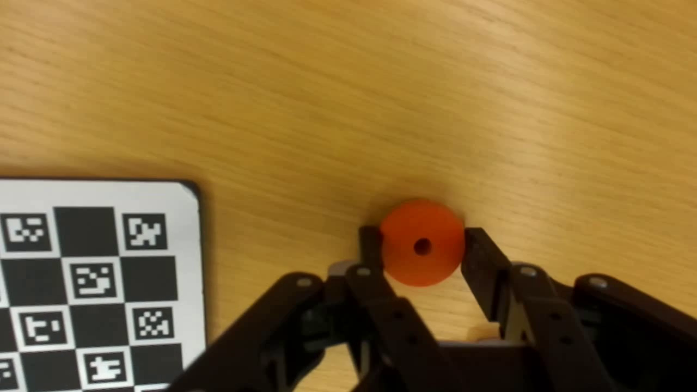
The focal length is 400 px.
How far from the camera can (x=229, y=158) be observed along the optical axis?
15.1 centimetres

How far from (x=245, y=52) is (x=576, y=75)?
12.6 cm

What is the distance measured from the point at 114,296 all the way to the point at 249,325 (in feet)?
0.293

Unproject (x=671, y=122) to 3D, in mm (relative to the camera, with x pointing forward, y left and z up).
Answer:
(166, -134, 32)

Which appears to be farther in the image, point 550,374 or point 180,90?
point 180,90

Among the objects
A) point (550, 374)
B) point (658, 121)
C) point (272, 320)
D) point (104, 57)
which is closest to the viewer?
point (550, 374)

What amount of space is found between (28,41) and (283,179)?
0.310ft

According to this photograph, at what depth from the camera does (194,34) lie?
13.6cm

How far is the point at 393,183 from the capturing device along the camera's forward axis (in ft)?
0.529

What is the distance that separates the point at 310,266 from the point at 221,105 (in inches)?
2.88

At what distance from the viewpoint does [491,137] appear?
0.524ft

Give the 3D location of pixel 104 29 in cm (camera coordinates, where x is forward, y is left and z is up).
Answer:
(13.3, 8.2, 5.6)

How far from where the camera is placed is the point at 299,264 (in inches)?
6.59

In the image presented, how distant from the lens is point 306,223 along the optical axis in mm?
162

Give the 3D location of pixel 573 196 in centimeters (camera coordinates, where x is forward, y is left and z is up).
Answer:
(17.2, -9.6, 0.1)

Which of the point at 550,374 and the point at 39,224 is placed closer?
the point at 550,374

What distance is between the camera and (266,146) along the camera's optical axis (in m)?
0.151

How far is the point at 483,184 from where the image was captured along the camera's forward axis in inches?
6.51

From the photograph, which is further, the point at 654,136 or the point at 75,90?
the point at 654,136

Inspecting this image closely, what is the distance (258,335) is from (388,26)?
0.365 feet

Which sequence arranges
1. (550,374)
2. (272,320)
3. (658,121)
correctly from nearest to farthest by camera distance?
(550,374)
(272,320)
(658,121)

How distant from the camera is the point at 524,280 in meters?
0.121

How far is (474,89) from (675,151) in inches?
3.74
